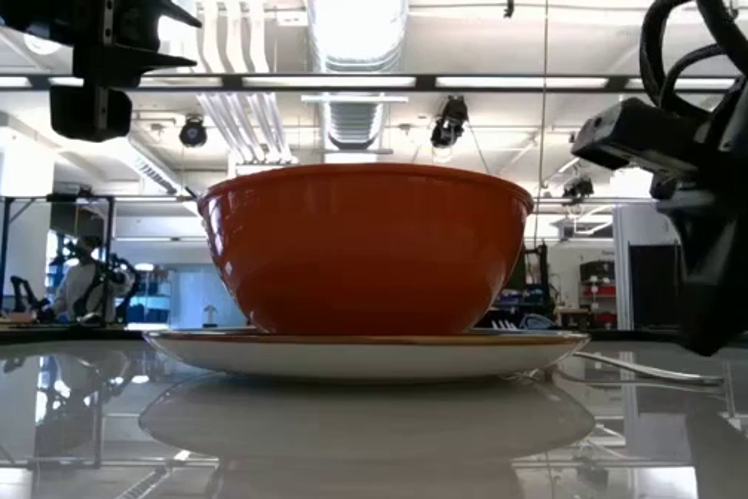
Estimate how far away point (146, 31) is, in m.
0.439
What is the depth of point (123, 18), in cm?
41.9
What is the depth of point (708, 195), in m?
0.223
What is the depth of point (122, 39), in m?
0.425
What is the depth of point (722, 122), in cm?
25.7
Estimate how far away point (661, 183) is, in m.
0.299
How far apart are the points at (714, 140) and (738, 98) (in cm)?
2.7
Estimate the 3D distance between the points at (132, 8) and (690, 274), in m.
0.461
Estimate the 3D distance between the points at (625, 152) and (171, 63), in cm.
31.2
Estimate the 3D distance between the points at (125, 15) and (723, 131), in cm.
44.7
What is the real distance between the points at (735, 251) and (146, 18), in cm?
46.7
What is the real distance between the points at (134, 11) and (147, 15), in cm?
1.3
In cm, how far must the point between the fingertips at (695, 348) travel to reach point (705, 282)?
3.5
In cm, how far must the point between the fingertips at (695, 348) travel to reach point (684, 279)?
3.5
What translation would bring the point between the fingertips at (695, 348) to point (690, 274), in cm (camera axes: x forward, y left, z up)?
0.2, 0.1, 3.8
